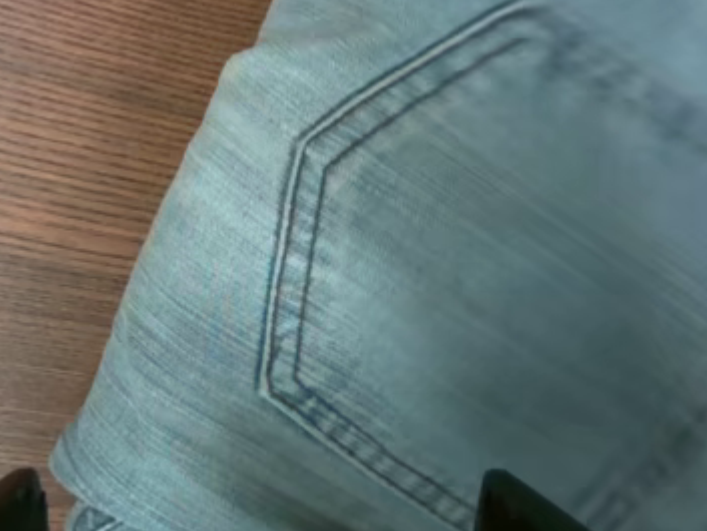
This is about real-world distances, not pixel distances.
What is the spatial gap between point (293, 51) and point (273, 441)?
11.7cm

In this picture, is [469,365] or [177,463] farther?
[469,365]

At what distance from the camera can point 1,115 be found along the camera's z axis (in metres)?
0.168

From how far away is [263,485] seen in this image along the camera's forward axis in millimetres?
201

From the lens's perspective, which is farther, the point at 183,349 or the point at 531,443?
the point at 531,443

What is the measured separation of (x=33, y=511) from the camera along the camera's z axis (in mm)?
85

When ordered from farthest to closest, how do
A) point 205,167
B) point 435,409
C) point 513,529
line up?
1. point 435,409
2. point 205,167
3. point 513,529

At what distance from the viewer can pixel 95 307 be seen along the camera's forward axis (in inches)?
7.43

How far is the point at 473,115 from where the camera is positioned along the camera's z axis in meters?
0.204

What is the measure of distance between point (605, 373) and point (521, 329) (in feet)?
0.127

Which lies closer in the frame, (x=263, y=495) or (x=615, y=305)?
(x=263, y=495)

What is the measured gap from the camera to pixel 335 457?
0.207m

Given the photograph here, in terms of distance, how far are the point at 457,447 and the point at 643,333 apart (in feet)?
0.255

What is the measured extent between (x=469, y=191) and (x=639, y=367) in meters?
0.093

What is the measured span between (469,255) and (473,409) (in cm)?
5.2

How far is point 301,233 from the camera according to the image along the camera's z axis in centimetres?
19.3

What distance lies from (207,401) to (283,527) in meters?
0.049

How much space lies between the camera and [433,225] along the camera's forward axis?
8.14 inches

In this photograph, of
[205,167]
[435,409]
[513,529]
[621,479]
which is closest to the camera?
[513,529]

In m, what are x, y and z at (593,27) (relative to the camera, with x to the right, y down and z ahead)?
(0.072, -0.072, 0.209)

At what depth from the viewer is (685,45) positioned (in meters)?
0.220

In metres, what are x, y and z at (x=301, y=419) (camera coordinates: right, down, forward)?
(-0.017, 0.048, 0.201)

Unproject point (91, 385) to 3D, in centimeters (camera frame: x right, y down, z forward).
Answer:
(-8.2, 3.8, 19.5)
